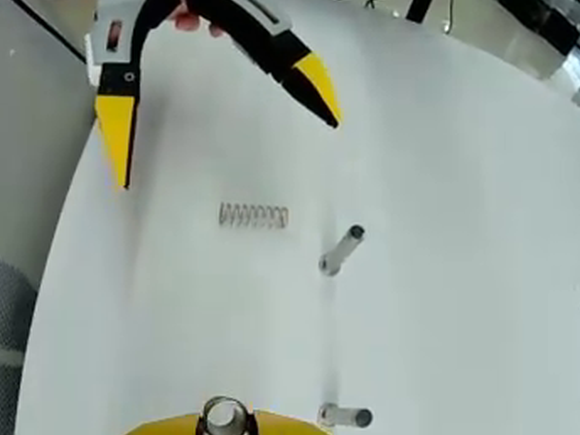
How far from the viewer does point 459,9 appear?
2725 millimetres

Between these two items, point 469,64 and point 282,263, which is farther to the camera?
point 469,64

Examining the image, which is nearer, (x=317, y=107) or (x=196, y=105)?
(x=317, y=107)

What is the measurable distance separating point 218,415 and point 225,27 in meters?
0.227

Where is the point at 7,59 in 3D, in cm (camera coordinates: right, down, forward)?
(-21.8, -14.1, 20.4)

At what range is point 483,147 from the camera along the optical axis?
1.328 feet

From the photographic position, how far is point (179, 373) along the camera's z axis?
209 mm

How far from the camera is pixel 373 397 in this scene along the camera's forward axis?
0.231m

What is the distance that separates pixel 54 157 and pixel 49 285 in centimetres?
12.2

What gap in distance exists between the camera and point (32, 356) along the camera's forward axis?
185mm

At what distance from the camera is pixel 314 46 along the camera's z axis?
42.2cm

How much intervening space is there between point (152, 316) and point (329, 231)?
0.151 meters

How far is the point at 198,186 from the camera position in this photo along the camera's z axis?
281mm

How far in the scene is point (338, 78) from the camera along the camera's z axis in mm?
395

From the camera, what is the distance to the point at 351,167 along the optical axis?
0.328 meters

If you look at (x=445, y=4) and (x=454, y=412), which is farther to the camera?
(x=445, y=4)

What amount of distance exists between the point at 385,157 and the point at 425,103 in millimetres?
134

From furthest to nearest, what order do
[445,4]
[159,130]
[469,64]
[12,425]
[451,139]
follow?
[445,4] → [469,64] → [451,139] → [159,130] → [12,425]

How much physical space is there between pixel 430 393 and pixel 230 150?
26.1 cm

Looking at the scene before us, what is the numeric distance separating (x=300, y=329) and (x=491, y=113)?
43.4 centimetres

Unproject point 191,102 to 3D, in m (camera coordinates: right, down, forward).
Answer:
(-0.091, -0.115, 0.328)

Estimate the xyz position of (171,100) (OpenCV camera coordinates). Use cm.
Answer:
(-11.1, -11.8, 32.4)

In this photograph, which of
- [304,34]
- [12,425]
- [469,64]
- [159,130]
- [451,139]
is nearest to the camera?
[12,425]
